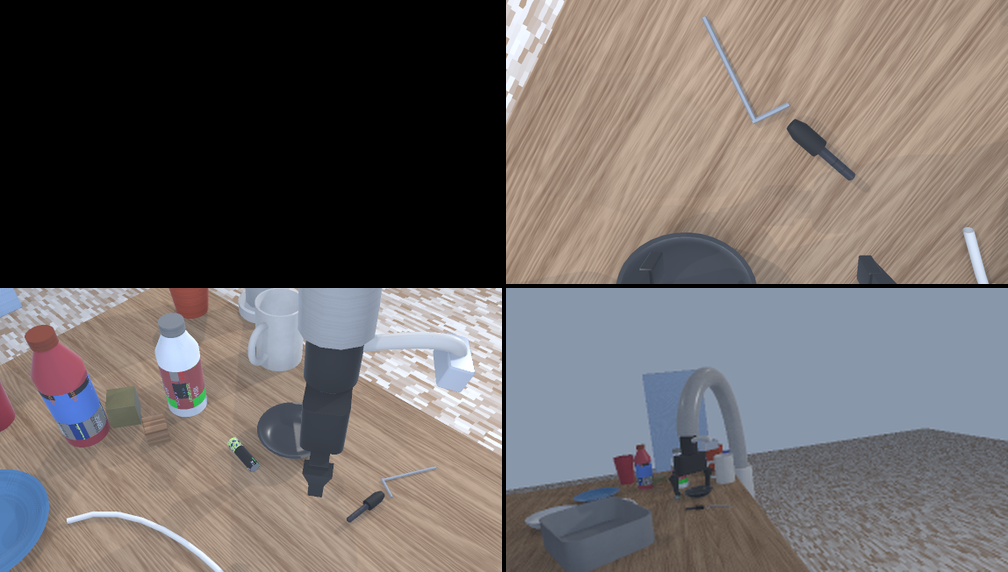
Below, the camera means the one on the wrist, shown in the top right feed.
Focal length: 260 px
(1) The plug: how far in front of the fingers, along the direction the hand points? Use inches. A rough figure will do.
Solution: 1 inch
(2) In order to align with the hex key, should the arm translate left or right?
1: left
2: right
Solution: 1
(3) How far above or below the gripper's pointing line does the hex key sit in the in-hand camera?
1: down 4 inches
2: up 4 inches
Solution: 2
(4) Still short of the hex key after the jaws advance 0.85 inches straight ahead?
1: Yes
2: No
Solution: 1
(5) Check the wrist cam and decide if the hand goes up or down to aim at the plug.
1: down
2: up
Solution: 2
